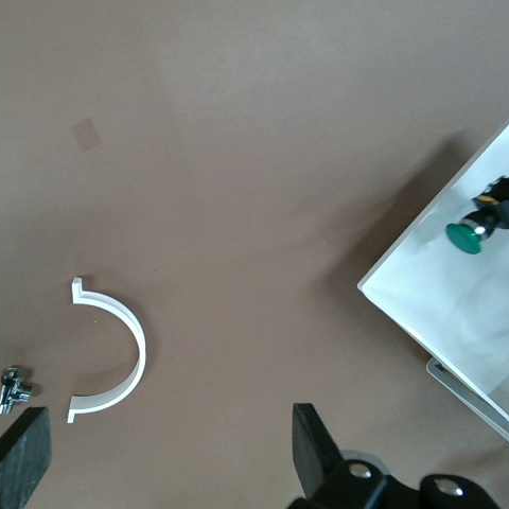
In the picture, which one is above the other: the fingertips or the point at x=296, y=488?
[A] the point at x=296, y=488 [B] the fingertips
B
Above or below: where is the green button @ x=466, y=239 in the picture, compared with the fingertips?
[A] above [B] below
A
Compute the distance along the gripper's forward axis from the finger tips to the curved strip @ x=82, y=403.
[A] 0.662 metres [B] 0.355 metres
B
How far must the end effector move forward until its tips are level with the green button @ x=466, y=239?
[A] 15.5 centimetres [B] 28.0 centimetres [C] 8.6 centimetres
B
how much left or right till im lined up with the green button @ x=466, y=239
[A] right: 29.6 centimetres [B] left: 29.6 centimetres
A
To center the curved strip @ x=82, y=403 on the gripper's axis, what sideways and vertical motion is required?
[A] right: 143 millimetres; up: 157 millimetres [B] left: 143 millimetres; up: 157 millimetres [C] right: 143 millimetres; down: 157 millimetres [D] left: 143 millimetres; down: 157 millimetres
D
